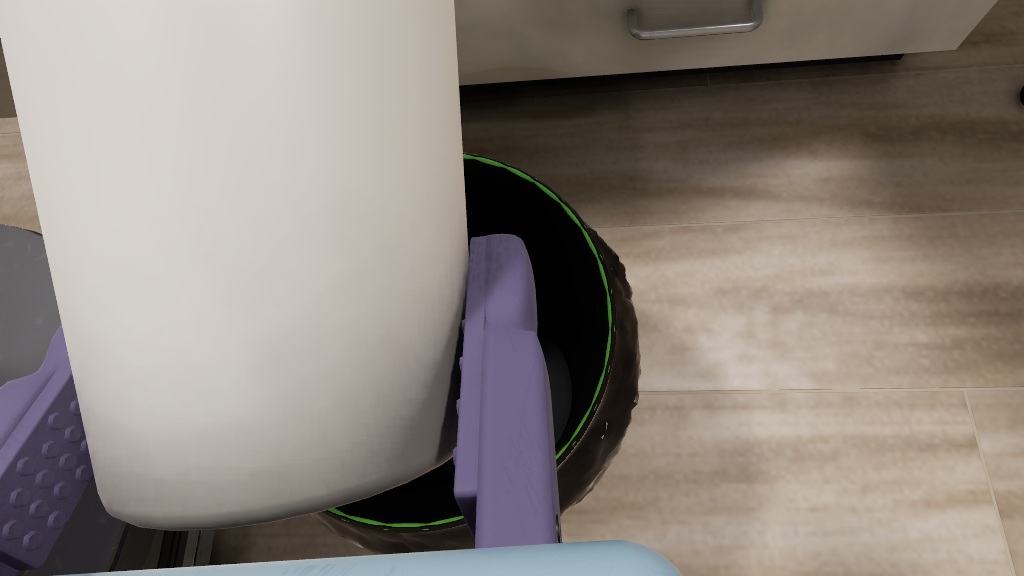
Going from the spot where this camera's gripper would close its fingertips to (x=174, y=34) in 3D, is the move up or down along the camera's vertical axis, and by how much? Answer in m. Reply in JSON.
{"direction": "up", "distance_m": 0.028}

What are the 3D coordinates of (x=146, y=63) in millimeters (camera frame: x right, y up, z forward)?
(-47, 29, 72)

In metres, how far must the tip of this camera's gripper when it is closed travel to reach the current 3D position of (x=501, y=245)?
0.012

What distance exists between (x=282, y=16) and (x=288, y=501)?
2.63 inches

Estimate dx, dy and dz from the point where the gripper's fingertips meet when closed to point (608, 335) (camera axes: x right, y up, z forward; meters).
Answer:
(0.067, -0.034, 0.223)

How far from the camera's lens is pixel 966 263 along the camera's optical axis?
2.024 feet

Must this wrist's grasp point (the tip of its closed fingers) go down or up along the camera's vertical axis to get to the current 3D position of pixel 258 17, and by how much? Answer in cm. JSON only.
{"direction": "up", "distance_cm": 3.1}

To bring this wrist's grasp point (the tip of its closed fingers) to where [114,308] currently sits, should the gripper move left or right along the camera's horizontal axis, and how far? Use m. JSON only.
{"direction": "left", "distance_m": 0.046}

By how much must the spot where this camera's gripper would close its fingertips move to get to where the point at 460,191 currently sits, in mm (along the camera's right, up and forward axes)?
(-1, 13, -14)

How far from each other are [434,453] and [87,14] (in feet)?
0.255

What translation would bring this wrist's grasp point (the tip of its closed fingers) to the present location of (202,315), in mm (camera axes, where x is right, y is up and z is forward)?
(-33, -8, -44)

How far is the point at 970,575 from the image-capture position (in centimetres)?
51.9

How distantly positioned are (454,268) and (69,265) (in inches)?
2.21

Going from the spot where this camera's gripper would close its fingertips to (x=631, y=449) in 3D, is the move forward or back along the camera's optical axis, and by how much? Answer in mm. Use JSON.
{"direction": "forward", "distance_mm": 471}

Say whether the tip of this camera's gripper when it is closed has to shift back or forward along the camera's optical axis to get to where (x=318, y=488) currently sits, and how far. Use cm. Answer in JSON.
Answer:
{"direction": "back", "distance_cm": 3.9}

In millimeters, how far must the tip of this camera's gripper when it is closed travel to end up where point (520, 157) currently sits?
631

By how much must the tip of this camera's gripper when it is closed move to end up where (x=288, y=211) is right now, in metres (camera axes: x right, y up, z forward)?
(-0.022, 0.006, -0.042)

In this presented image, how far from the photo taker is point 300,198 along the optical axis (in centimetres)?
7.7

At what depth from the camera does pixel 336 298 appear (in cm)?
8.0

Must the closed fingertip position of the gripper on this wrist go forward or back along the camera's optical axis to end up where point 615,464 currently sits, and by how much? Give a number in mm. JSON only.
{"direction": "forward", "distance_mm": 468}
